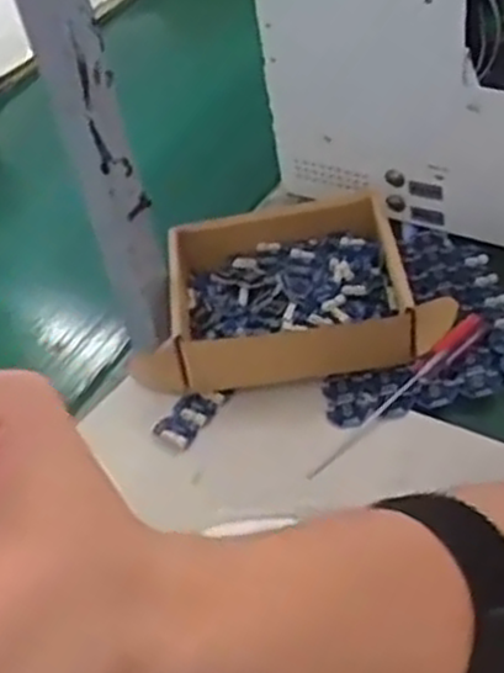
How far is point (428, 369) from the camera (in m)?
0.611
